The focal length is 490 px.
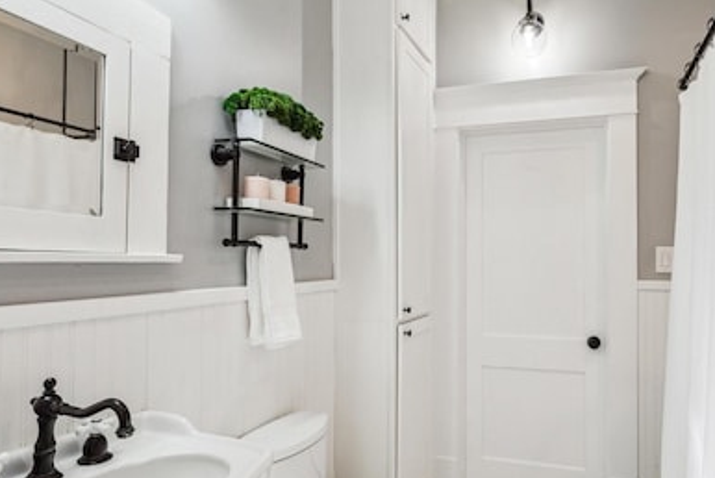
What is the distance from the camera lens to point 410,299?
220 cm

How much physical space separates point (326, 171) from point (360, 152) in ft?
0.52

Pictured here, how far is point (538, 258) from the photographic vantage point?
2.42m

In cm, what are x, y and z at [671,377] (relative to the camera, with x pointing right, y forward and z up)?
(115, 158, -50)

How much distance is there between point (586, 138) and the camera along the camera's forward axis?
2352 mm

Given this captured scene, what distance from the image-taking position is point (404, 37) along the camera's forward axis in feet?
7.15

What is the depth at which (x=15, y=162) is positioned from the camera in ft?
3.59

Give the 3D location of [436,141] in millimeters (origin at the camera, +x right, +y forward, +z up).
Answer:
(439, 2597, 508)

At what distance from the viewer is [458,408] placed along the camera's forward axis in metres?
2.53

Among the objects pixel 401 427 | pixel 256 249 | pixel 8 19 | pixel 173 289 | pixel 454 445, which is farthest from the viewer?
pixel 454 445

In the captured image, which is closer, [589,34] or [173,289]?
[173,289]

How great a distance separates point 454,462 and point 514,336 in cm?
74

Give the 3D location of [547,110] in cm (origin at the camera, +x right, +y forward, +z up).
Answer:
(94, 232, 63)

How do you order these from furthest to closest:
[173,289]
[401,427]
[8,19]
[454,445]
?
[454,445]
[401,427]
[173,289]
[8,19]

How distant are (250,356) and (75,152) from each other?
75 cm

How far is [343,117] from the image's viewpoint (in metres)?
2.16

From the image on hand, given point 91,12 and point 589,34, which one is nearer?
point 91,12

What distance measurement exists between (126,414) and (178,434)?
18cm

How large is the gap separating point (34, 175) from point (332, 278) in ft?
3.83

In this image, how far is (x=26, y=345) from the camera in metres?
1.08

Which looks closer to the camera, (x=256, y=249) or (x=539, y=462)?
(x=256, y=249)

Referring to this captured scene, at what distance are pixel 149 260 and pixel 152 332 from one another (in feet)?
0.61

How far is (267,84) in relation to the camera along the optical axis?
1778mm
